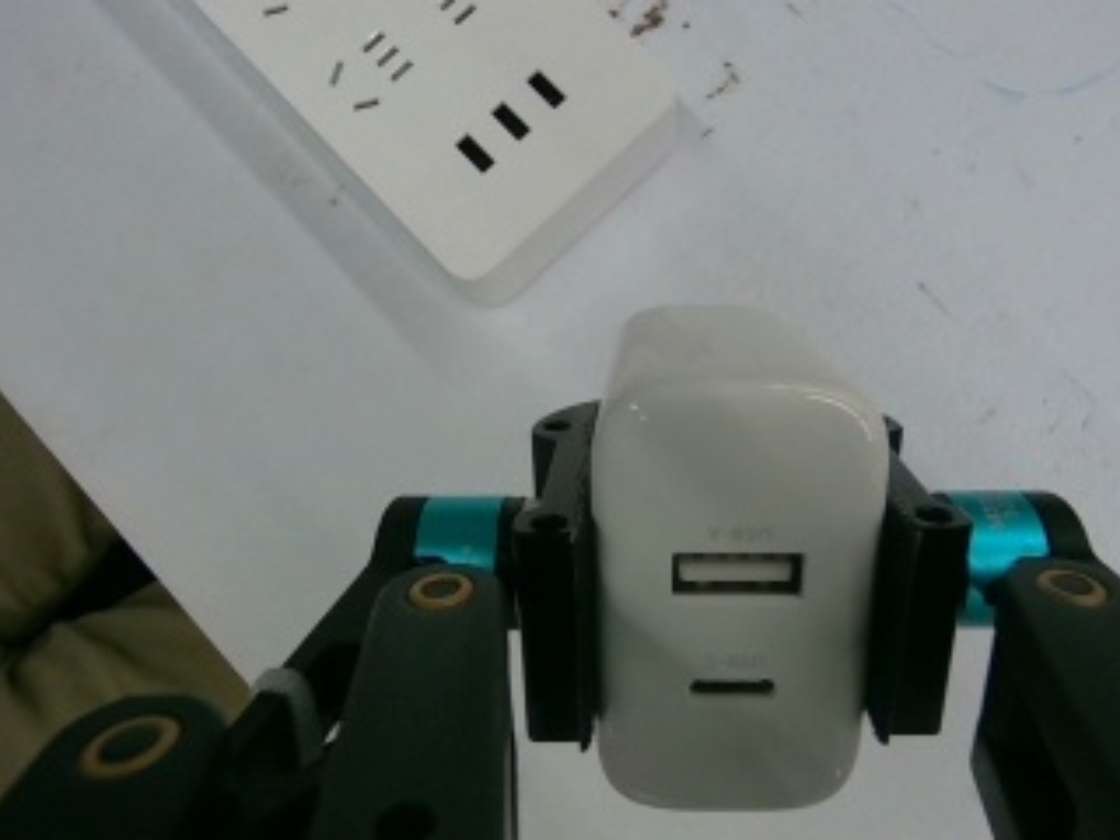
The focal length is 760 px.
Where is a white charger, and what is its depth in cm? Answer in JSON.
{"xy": [740, 442], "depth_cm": 7.5}
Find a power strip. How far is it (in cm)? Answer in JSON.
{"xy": [488, 106], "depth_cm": 21.7}
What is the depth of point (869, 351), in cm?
23.9
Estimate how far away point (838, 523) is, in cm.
7.8
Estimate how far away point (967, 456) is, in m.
0.235
